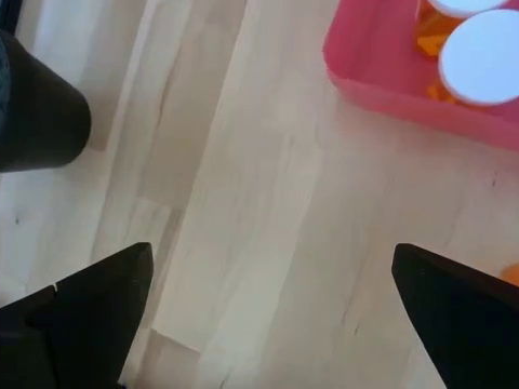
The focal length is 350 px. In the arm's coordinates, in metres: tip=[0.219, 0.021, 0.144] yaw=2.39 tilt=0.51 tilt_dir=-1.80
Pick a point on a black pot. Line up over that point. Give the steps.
Black pot: pixel (39, 142)
Spot straight below the gripper: (301, 242)
Gap right in the picture ≈ -0.188 m
Gap up in the picture ≈ 0.075 m
Picture right, in the arm's axes = (cos(yaw), sin(yaw)) = (cos(2.39), sin(2.39)) = (-0.731, 0.683)
Picture up, in the arm's axes = (-sin(yaw), cos(yaw)) = (-0.683, -0.731)
Move = gap right × picture right + gap up × picture up = -0.188 × (-0.731, 0.683) + 0.075 × (-0.683, -0.731) = (0.086, -0.183) m
Goal = tip + move = (0.219, 0.021) + (0.086, -0.183) = (0.305, -0.162) m
Distance to move = √(0.086² + (-0.183)²) = 0.202 m
Lined up to begin with (within 0.02 m)? 0.202 ≥ 0.02, so no
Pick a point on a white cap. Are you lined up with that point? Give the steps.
White cap: pixel (496, 54)
Spot straight below the gripper: (301, 242)
Gap right in the picture ≈ 0.101 m
Gap up in the picture ≈ 0.093 m
Picture right, in the arm's axes = (cos(yaw), sin(yaw)) = (cos(2.39), sin(2.39)) = (-0.731, 0.683)
Picture up, in the arm's axes = (-sin(yaw), cos(yaw)) = (-0.683, -0.731)
Move = gap right × picture right + gap up × picture up = 0.101 × (-0.731, 0.683) + 0.093 × (-0.683, -0.731) = (-0.137, 0.001) m
Goal = tip + move = (0.219, 0.021) + (-0.137, 0.001) = (0.082, 0.022) m
Distance to move = √((-0.137)² + 0.001²) = 0.137 m
Lined up (within 0.02 m)? 0.137 ≥ 0.02, so no
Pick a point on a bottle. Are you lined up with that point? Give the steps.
Bottle: pixel (438, 15)
Spot straight below the gripper: (301, 242)
Gap right in the picture ≈ 0.080 m
Gap up in the picture ≈ 0.123 m
Picture right, in the arm's axes = (cos(yaw), sin(yaw)) = (cos(2.39), sin(2.39)) = (-0.731, 0.683)
Picture up, in the arm's axes = (-sin(yaw), cos(yaw)) = (-0.683, -0.731)
Move = gap right × picture right + gap up × picture up = 0.080 × (-0.731, 0.683) + 0.123 × (-0.683, -0.731) = (-0.142, -0.035) m
Goal = tip + move = (0.219, 0.021) + (-0.142, -0.035) = (0.077, -0.014) m
Distance to move = √((-0.142)² + (-0.035)²) = 0.146 m
Lined up (within 0.02 m)? 0.146 ≥ 0.02, so no
